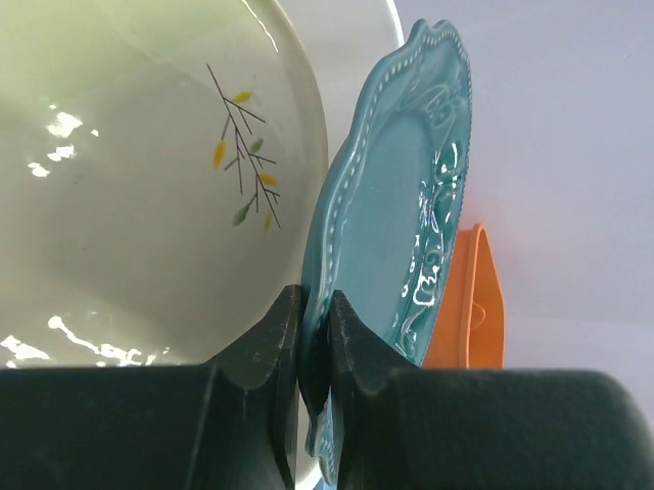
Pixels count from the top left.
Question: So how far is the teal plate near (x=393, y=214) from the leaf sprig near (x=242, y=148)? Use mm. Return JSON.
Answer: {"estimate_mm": 82}

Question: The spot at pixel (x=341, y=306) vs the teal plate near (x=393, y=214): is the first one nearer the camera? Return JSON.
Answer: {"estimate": true}

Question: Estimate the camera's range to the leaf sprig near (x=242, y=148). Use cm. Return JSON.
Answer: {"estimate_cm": 19.9}

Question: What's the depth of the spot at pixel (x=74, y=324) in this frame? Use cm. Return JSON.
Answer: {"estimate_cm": 14.7}

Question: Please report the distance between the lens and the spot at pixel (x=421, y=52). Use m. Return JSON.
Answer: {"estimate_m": 0.151}

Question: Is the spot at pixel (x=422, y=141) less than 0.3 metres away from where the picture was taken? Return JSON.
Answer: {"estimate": true}

